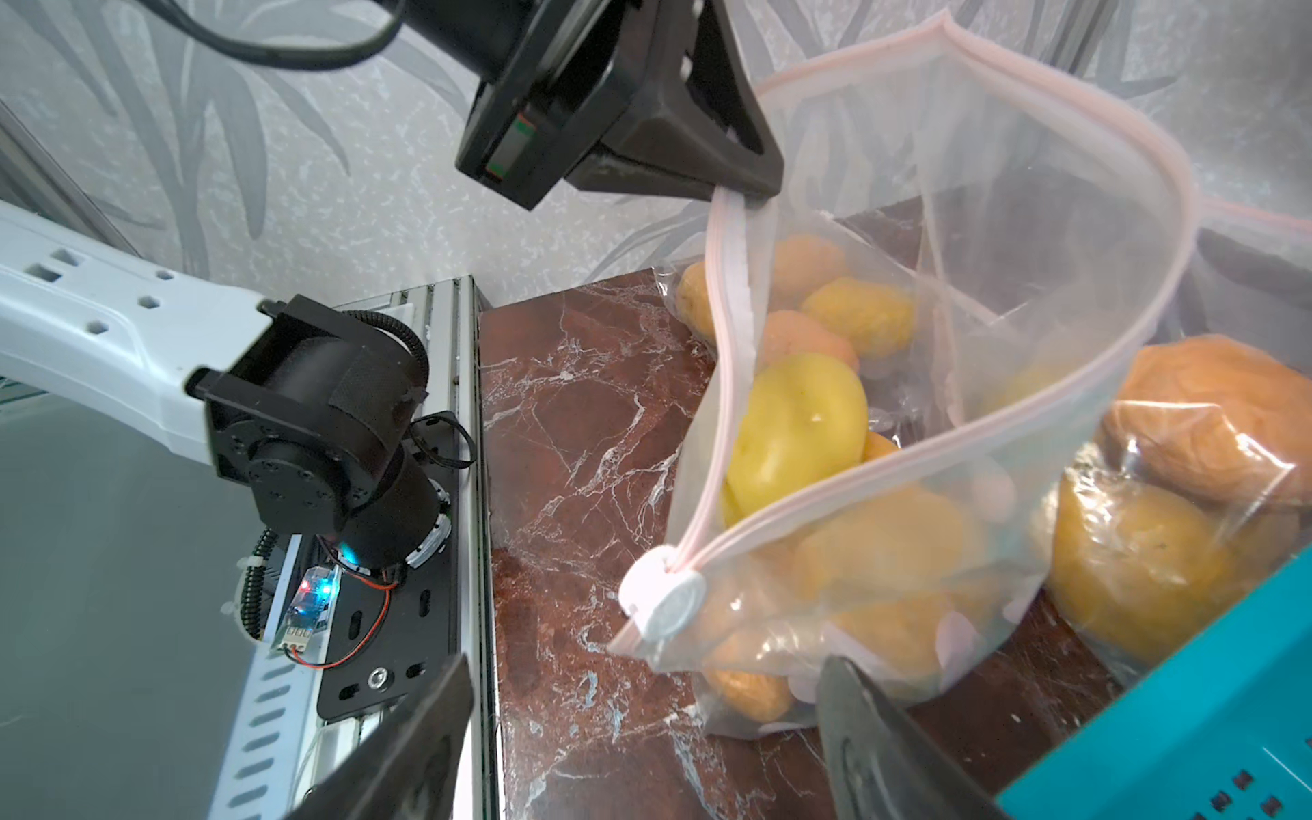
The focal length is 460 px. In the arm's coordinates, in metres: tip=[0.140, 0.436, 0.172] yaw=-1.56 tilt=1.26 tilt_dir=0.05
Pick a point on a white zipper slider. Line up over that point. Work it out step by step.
White zipper slider: at (663, 596)
Going straight down, the gripper lands at: (683, 805)
Error right in the picture ≈ 0.002 m
Error up in the picture ≈ 0.028 m
Picture right, in the arm's axes = (cos(yaw), sin(yaw)) = (cos(-1.56), sin(-1.56)) = (0.011, -1.000)
Picture up, in the arm's axes = (-sin(yaw), cos(yaw)) = (1.000, 0.011)
Move = error right × picture right + error up × picture up = 0.002 × (0.011, -1.000) + 0.028 × (1.000, 0.011) = (0.028, -0.002) m
New position = tip + move = (0.140, 0.436) + (0.028, -0.002) = (0.168, 0.434) m
Length of the move = √(0.028² + (-0.002)²) = 0.028 m
Lined up to begin with (within 0.02 m)? 0.028 ≥ 0.02, so no
